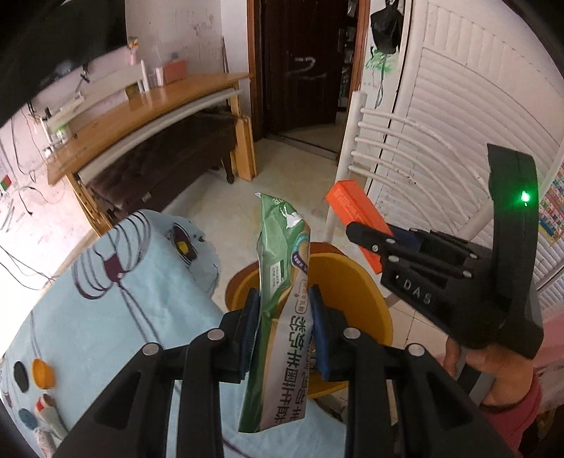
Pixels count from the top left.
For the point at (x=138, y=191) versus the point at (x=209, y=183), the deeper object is the point at (x=209, y=183).
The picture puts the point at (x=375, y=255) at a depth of 16.4 centimeters.
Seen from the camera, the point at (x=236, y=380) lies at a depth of 6.3 centimeters.
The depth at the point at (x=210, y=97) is 86.3 centimeters.
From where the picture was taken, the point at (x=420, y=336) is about 81.6 centimeters away.
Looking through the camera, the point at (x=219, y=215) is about 126.8 centimeters away.
